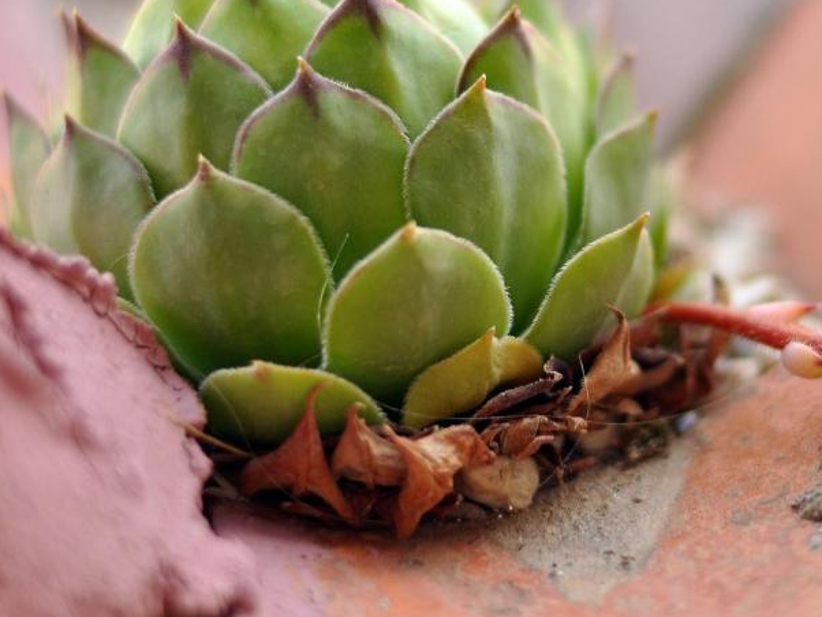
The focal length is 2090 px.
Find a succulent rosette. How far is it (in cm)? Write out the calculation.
Position in the image: (350, 183)
Edges: (14, 149), (657, 221)
Apparent size = √((657 - 14)² + (221 - 149)²) = 647 px
True size ≈ 6.3 cm
Distance = focal length × true size / apparent size = 2090 × 6.3 / 647 = 20.4 cm
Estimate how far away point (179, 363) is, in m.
0.205
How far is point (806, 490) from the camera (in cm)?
20.0
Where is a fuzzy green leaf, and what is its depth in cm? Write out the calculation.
Position in the image: (494, 187)
Edges: (456, 100), (540, 305)
Apparent size = √((540 - 456)² + (305 - 100)²) = 222 px
True size ≈ 2.1 cm
Distance = focal length × true size / apparent size = 2090 × 2.1 / 222 = 19.8 cm
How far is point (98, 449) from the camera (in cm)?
18.4
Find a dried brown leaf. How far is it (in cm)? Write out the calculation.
Position in the image: (299, 466)
Edges: (279, 448), (357, 519)
Apparent size = √((357 - 279)² + (519 - 448)²) = 105 px
True size ≈ 1.0 cm
Distance = focal length × true size / apparent size = 2090 × 1.0 / 105 = 19.9 cm
